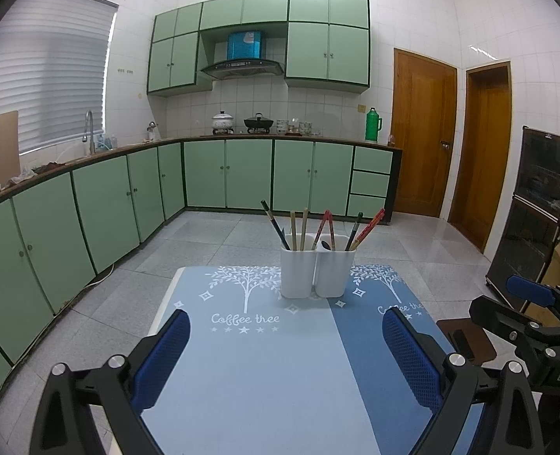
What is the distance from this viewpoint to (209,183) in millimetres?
2355

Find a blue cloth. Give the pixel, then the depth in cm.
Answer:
(255, 366), 33.9 cm

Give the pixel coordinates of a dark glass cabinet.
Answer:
(536, 210)

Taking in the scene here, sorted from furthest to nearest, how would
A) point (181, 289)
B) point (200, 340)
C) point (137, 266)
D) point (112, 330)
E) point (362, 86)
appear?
point (362, 86) > point (137, 266) > point (112, 330) > point (181, 289) > point (200, 340)

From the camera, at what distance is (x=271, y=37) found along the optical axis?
2.09 meters

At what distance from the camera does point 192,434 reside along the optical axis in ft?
0.70

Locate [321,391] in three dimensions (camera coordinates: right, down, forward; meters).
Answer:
(0.062, 0.247, 0.295)

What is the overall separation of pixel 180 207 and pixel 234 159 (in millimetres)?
762

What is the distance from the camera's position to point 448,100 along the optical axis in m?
2.09

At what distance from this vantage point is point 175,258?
5.242 ft

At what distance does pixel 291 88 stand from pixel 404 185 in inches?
68.89

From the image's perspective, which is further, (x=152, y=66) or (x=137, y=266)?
(x=152, y=66)

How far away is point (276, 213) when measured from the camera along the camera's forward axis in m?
2.40

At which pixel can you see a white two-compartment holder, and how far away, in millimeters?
(317, 272), 489 millimeters

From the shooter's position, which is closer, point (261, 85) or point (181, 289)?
point (181, 289)

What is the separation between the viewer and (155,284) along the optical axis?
1.30 meters

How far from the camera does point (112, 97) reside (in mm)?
1626

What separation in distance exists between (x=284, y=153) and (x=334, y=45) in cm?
120.5

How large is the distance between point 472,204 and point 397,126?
1300 millimetres

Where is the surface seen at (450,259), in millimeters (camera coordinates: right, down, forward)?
(1486, 259, 1691)
